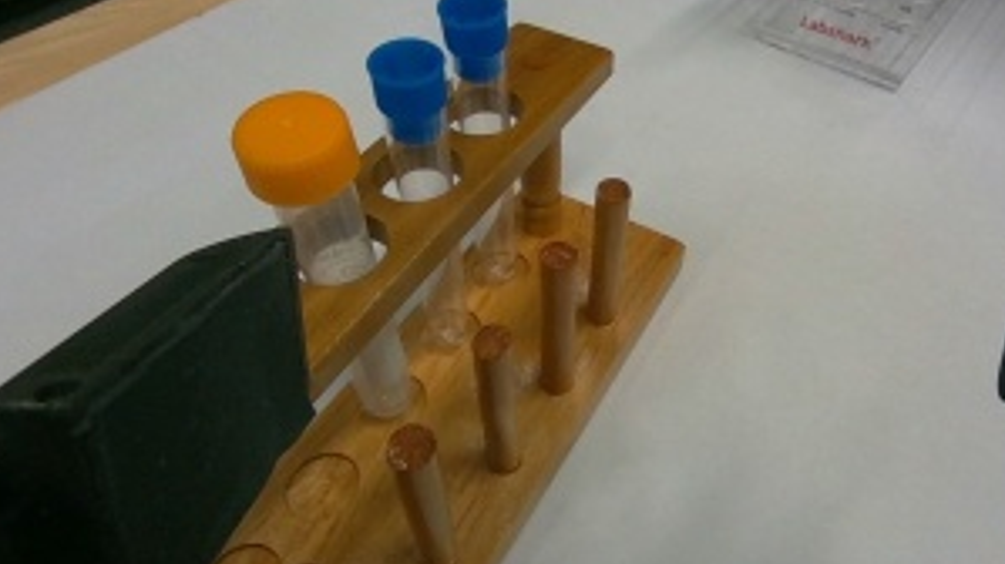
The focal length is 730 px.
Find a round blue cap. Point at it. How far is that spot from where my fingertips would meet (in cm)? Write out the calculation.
Where the fingertips would meet: pixel (652, 274), depth ≈ 11.2 cm
Round blue cap: pixel (405, 62), depth ≈ 15.5 cm
Forward = object depth − fingertip depth = 15.5 − 11.2 = 4.3 cm
Right of the fingertips ≈ -4.8 cm
Down from the fingertips ≈ -4.3 cm
Total distance = √(forward² + right² + down²) = √(4.3² + (-4.8)² + (-4.3)²) = 7.7 cm
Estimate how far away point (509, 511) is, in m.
0.20
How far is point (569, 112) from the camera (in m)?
0.21
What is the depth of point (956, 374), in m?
0.25
